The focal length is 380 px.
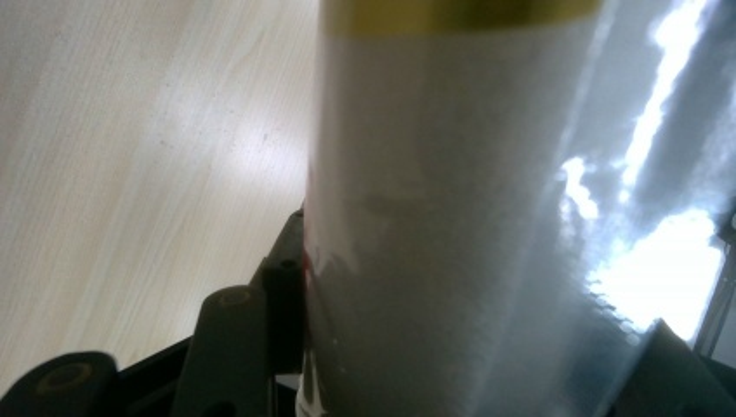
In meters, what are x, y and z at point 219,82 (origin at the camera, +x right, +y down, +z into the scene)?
(-0.094, -0.080, 0.239)

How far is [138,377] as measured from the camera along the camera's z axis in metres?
0.061

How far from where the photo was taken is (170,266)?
0.254 m

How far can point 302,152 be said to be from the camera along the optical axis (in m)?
0.434

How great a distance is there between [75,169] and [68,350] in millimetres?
97

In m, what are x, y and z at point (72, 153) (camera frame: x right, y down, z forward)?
(-0.123, -0.023, 0.156)

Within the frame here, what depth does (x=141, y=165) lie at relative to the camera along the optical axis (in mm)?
196

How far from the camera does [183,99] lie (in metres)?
0.211

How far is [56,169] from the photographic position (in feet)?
0.498

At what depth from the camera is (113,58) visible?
16.1cm

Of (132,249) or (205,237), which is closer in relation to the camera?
(132,249)

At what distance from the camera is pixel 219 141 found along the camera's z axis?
0.855ft

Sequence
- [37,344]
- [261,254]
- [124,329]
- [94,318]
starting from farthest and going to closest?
[261,254]
[124,329]
[94,318]
[37,344]

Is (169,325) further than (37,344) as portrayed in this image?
Yes

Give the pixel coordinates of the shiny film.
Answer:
(452,216)

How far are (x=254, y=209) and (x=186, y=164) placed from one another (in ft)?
0.412

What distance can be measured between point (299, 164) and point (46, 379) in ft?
1.278

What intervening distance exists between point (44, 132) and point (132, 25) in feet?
0.195
